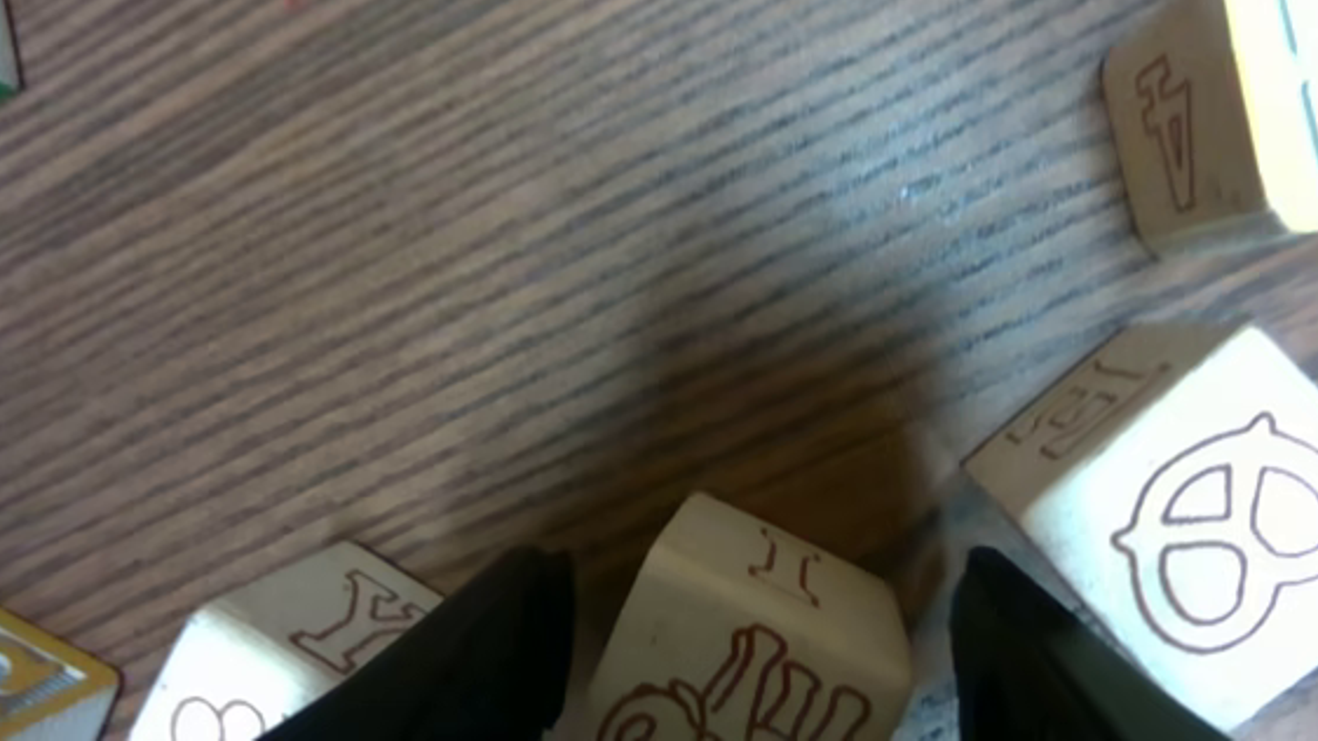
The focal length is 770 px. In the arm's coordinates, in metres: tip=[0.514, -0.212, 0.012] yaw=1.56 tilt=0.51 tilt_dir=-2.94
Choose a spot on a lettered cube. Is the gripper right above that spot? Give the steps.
Lettered cube: pixel (294, 631)
Going straight down, the gripper lands at: (729, 590)
Error right in the picture ≈ -0.050 m
Error up in the picture ≈ -0.004 m
Picture right, in the arm's axes = (cos(yaw), sin(yaw)) = (cos(1.56), sin(1.56)) = (0.011, 1.000)
Picture up, in the arm's axes = (-sin(yaw), cos(yaw)) = (-1.000, 0.011)
Move = error right × picture right + error up × picture up = -0.050 × (0.011, 1.000) + (-0.004) × (-1.000, 0.011) = (0.003, -0.050) m
New position = tip + move = (0.514, -0.212) + (0.003, -0.050) = (0.517, -0.262) m
Distance to move = √(0.003² + (-0.050)²) = 0.050 m
Lined up (within 0.02 m)? 0.050 ≥ 0.02, so no
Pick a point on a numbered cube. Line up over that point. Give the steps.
Numbered cube: pixel (758, 650)
Going straight down, the gripper lands at: (729, 590)
Error right in the picture ≈ 0.005 m
Error up in the picture ≈ 0.000 m
Picture right, in the arm's axes = (cos(yaw), sin(yaw)) = (cos(1.56), sin(1.56)) = (0.011, 1.000)
Picture up, in the arm's axes = (-sin(yaw), cos(yaw)) = (-1.000, 0.011)
Move = error right × picture right + error up × picture up = 0.005 × (0.011, 1.000) + 0.000 × (-1.000, 0.011) = (0.000, 0.005) m
New position = tip + move = (0.514, -0.212) + (0.000, 0.005) = (0.514, -0.207) m
Distance to move = √(0.000² + 0.005²) = 0.005 m
Lined up already (within 0.02 m)? 0.005 < 0.02, so yes
